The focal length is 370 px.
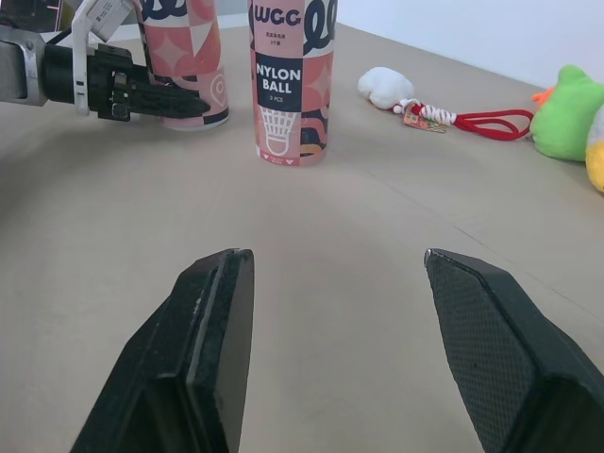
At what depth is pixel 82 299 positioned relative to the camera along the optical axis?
0.208 meters

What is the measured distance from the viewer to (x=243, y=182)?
30.6cm

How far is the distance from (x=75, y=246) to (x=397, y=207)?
22.8cm

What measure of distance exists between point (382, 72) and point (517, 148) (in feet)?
0.561

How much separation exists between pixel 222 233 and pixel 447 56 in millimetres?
546

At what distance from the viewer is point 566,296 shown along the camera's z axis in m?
0.221

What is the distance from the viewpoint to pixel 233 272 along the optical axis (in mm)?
76

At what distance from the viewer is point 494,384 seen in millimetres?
67

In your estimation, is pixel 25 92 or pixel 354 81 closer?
pixel 25 92

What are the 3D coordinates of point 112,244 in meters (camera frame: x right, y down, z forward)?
(-0.125, 0.013, 0.244)

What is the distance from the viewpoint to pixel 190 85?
0.344 m

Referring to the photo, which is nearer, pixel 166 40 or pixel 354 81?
pixel 166 40

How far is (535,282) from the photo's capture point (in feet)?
0.753

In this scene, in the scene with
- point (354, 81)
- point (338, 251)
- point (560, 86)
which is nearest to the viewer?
point (338, 251)

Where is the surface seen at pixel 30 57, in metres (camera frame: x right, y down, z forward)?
(-0.226, -0.140, 0.307)

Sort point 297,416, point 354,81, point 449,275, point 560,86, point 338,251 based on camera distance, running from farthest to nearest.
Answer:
point 354,81
point 560,86
point 338,251
point 297,416
point 449,275

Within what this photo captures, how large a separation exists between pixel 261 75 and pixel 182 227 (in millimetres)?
132

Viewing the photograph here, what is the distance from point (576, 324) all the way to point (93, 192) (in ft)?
1.101

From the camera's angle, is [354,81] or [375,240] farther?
[354,81]

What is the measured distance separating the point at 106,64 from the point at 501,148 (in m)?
0.382

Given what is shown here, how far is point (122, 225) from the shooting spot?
25.9 cm

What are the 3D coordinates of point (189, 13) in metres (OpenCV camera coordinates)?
(-0.094, -0.175, 0.306)

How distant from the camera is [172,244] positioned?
9.67 inches
